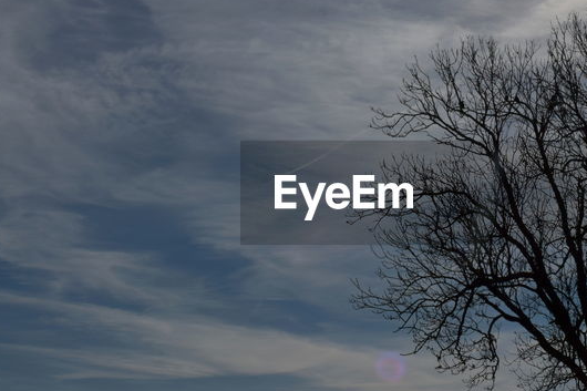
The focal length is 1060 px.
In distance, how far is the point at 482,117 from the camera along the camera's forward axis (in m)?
29.5

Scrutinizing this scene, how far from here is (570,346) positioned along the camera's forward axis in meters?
26.7

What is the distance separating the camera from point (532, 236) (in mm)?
27984

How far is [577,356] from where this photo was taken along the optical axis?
26.6 m

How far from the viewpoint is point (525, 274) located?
2783 cm

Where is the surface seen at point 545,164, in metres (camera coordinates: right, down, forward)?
(6.84, -0.84, 28.23)

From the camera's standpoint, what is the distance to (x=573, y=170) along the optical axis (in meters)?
27.8

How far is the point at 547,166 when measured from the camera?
28189mm

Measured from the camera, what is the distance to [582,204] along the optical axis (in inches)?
1095

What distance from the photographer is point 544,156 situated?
28248 millimetres
